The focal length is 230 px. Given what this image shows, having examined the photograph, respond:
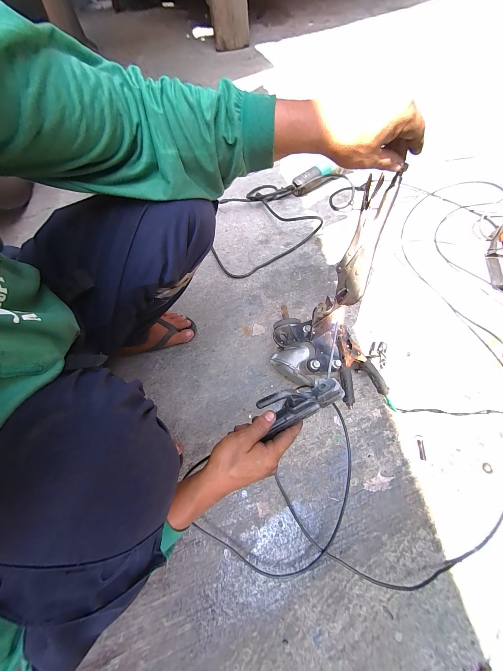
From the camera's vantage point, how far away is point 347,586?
409mm

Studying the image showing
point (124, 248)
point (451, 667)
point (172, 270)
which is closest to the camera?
point (124, 248)

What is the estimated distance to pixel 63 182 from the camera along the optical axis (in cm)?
23.8

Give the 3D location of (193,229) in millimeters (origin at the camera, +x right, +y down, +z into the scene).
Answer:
(-77, -142, 308)

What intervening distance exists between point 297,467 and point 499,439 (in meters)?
0.440

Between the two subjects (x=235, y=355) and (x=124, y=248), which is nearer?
(x=124, y=248)

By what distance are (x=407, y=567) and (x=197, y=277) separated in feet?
2.673

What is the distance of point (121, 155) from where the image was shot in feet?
0.802

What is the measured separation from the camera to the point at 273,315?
25.27 inches

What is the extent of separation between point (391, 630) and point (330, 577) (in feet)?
0.372

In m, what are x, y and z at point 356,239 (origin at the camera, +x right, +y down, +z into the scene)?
(0.181, -0.166, 0.394)

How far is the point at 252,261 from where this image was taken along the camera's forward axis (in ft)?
2.396

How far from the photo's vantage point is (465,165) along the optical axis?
912 mm

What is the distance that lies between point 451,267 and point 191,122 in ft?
2.644

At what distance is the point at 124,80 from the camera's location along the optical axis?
0.235m

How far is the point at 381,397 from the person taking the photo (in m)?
0.536

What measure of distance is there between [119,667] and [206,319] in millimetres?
663

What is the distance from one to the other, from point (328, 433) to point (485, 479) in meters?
0.315

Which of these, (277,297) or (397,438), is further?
(277,297)

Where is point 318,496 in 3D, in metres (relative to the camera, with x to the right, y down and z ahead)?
(0.134, 0.325, 0.462)

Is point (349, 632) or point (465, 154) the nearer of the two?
point (349, 632)

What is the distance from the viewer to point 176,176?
0.874ft

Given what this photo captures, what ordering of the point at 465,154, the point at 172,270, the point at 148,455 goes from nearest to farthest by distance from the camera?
1. the point at 148,455
2. the point at 172,270
3. the point at 465,154
